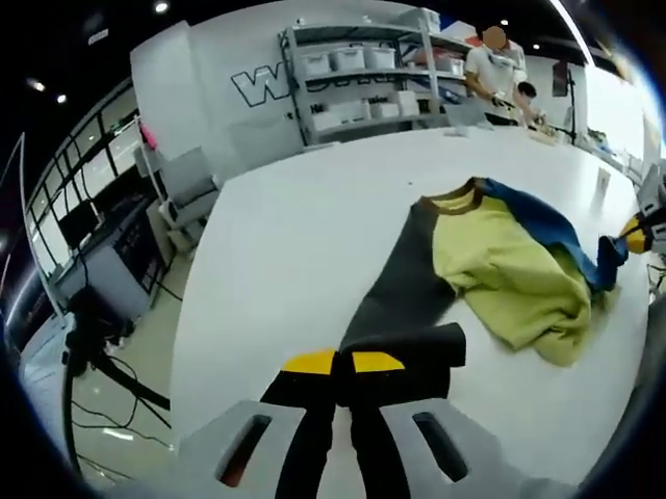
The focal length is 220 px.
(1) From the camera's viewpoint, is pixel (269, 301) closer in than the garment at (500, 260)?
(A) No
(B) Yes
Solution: (A) No
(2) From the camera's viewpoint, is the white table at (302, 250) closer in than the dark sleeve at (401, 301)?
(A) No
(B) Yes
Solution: (A) No
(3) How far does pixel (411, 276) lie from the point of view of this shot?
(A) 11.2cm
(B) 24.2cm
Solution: (B) 24.2cm
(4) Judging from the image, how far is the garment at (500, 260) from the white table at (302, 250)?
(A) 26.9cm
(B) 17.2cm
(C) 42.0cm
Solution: (A) 26.9cm
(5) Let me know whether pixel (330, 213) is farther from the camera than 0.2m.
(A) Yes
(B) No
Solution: (A) Yes
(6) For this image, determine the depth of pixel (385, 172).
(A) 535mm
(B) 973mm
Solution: (A) 535mm
